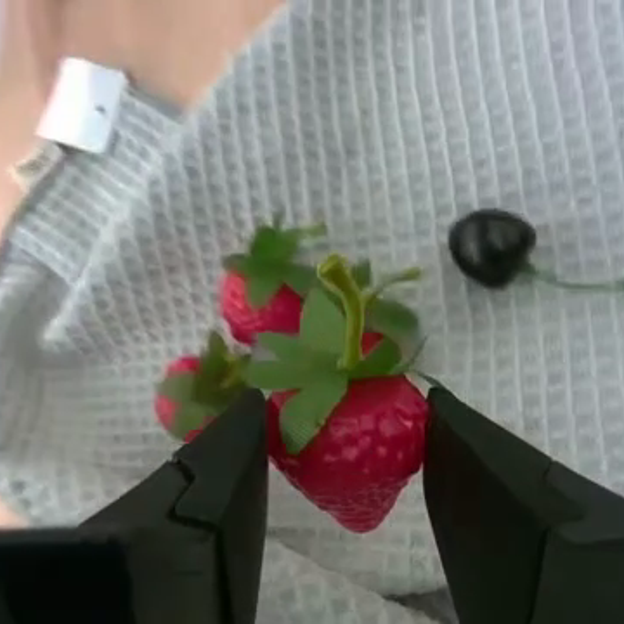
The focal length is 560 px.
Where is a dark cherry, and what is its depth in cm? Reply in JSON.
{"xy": [489, 247], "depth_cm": 16.9}
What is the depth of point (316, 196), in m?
0.201
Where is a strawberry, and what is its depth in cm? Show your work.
Pixel: (354, 441)
Opposite edges: (273, 333), (420, 458)
Span in pixels = sqrt((420 - 273)^2 + (458 - 333)^2) = 193 px
Actual span: about 3.5 cm
Depth = focal length * actual span / span in pixels = 560 * 3.5 / 193 = 10.2 cm
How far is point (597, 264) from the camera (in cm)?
17.0
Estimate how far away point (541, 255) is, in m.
0.176
